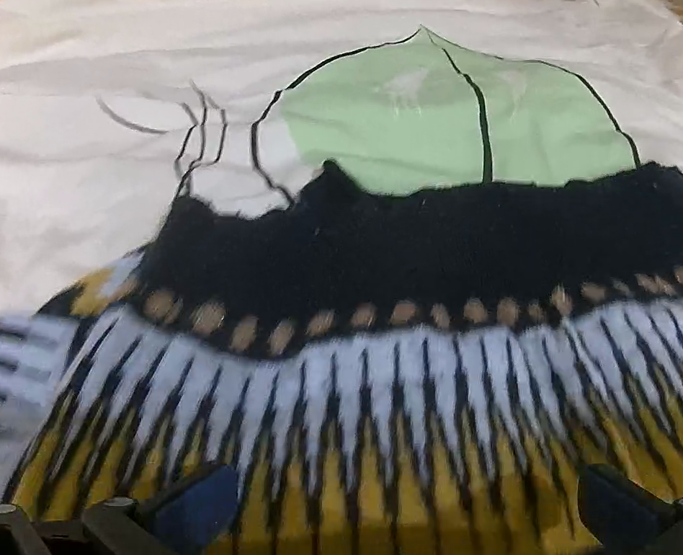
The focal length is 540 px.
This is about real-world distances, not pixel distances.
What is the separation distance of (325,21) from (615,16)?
1.110 ft

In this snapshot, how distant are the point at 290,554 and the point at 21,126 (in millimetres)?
309

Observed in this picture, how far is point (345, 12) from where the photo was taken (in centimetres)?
42.1

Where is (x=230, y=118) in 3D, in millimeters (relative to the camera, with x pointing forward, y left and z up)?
(314, 69, 97)

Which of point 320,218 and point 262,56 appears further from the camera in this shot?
point 262,56

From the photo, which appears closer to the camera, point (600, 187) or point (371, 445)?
point (371, 445)

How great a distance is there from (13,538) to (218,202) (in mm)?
197

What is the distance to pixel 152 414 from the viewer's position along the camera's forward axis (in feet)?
0.50

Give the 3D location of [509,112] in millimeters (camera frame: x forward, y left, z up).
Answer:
(318, -103, 107)

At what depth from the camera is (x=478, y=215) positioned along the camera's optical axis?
23.6 centimetres

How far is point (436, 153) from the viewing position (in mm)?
291

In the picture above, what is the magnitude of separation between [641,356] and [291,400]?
0.422 ft

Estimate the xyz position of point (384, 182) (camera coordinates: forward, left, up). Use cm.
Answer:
(26.5, -2.1, 4.7)

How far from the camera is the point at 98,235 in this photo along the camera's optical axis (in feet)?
0.77

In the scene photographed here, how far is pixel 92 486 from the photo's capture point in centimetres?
13.5

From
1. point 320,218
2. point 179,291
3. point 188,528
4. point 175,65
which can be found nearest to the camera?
point 188,528

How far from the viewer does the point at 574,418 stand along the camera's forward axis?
0.522 ft

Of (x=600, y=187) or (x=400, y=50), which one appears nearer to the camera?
(x=600, y=187)

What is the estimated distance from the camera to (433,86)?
34.2 cm

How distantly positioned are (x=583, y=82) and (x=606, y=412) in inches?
11.30

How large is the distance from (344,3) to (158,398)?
393 millimetres

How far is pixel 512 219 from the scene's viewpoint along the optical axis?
23.5 centimetres

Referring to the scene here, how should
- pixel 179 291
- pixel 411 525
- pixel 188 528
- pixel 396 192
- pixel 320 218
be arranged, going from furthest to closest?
pixel 396 192 → pixel 320 218 → pixel 179 291 → pixel 411 525 → pixel 188 528
